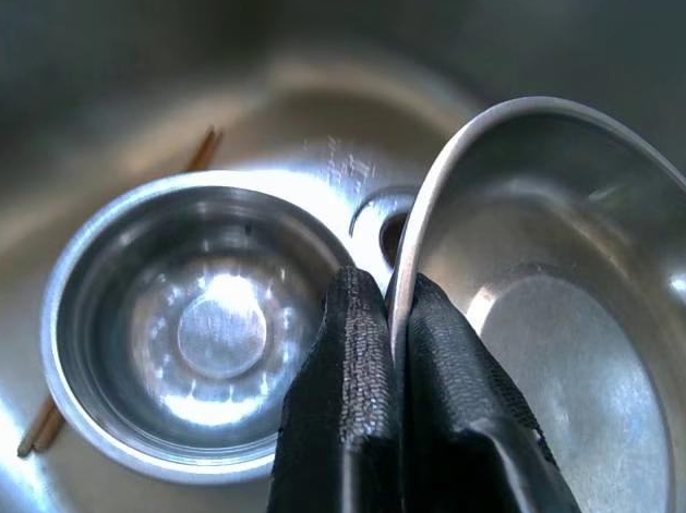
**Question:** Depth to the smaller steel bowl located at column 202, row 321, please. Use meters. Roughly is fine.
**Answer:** I'd estimate 0.25 meters.

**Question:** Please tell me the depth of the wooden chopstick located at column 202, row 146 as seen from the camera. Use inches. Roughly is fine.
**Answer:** Approximately 12 inches.

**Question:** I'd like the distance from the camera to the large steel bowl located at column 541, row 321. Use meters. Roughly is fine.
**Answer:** Close to 0.15 meters.

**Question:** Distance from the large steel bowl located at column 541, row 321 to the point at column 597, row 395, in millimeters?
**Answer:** Straight line: 32 millimeters.

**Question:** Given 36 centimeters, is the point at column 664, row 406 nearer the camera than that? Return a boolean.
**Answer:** True

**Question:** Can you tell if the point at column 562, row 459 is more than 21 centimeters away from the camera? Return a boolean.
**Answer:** False

